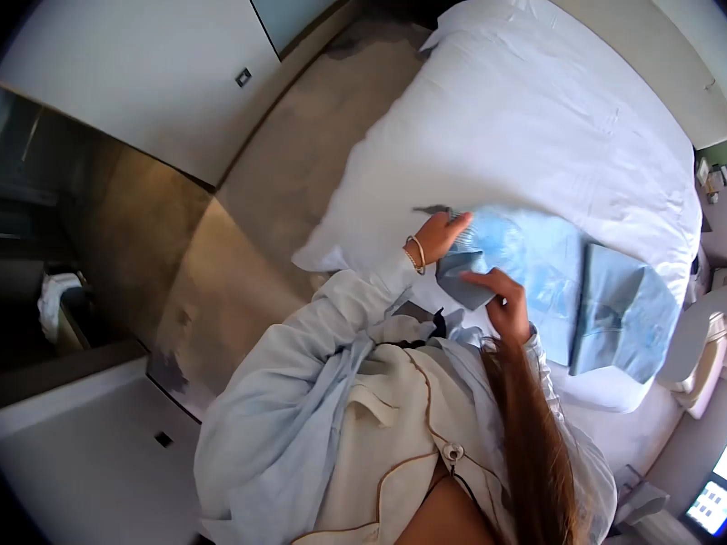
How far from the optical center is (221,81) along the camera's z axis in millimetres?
946

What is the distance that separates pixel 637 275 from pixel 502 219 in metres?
0.89

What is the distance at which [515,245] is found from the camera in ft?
1.66

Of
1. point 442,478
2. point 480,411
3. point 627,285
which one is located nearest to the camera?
point 442,478

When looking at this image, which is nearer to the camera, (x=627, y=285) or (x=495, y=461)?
(x=495, y=461)

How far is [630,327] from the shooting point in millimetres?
711

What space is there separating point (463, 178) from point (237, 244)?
116.2 cm

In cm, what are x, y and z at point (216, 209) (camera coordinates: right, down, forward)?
(-84.3, -35.7, 140.8)

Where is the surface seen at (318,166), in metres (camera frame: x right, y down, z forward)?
(-0.248, -0.572, 1.415)

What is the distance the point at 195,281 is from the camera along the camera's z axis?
142.1cm

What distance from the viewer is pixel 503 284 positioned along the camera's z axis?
0.34 meters

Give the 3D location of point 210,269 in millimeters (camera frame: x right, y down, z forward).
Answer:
(-872, -12, 1412)

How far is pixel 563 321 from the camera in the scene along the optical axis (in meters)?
0.72

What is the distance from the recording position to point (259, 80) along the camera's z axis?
1.11 metres

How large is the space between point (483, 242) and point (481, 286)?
9.7 cm

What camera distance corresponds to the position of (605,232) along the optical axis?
0.73 m

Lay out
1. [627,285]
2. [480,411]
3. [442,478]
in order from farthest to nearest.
[627,285] > [480,411] > [442,478]

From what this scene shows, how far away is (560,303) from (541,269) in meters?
0.21

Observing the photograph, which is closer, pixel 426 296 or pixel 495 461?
pixel 495 461

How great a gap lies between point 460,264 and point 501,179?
1.740 feet

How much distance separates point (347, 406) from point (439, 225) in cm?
28.0

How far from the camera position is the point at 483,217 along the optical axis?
41.8 cm
